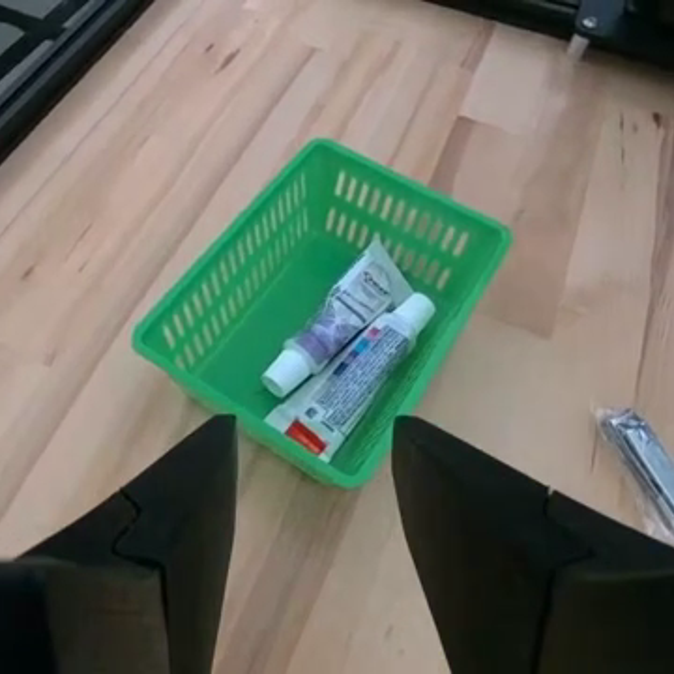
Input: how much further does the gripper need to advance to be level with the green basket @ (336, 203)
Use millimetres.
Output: About 232 mm along the axis.
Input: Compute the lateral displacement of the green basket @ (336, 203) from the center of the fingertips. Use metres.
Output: Roughly 0.028 m to the right.
